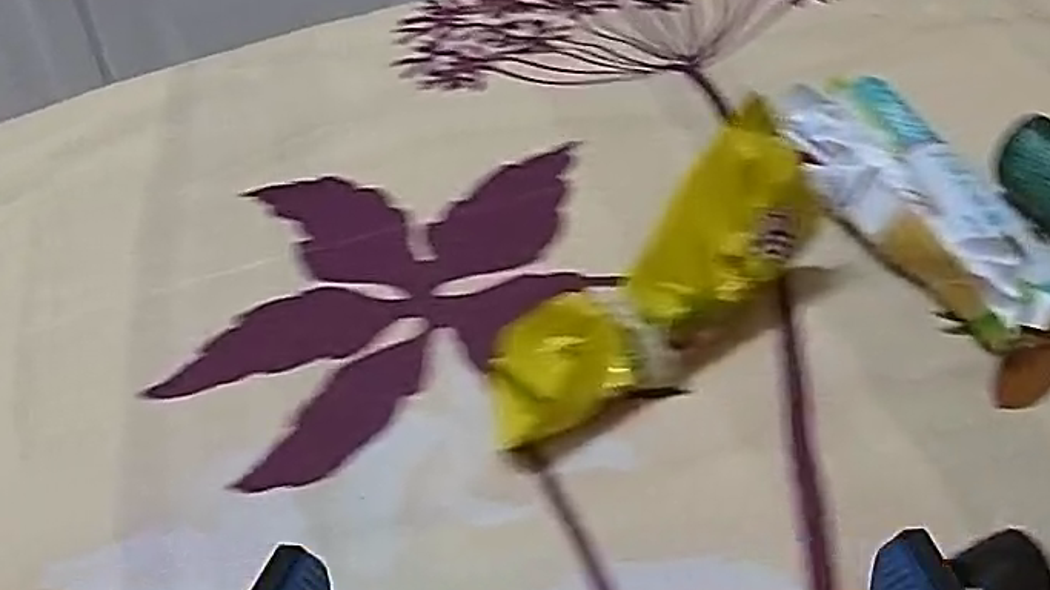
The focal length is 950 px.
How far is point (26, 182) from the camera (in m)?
0.291
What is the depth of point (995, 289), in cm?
19.2
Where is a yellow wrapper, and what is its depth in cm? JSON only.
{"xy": [735, 222], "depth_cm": 19.9}
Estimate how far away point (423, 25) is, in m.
0.335
